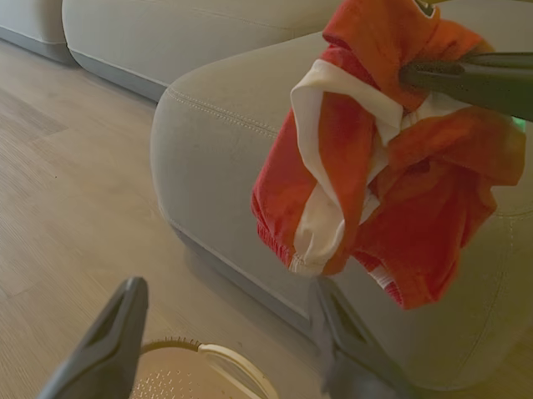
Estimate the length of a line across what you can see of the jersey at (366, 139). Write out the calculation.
Real span: about 12.9 cm
Opposite edges: (290, 100), (496, 207)
Span in pixels = sqrt((496 - 290)^2 + (207 - 100)^2) = 232 px
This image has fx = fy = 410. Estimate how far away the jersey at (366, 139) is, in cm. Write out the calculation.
Distance from the camera = focal length * real span / span in pixels = 410 * 12.9 / 232 = 22.8 cm
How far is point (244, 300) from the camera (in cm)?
73.9
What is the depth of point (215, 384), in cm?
48.0
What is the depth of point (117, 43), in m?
1.341
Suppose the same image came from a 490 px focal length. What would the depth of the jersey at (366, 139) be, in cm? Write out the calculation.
Distance from the camera = focal length * real span / span in pixels = 490 * 12.9 / 232 = 27.2 cm
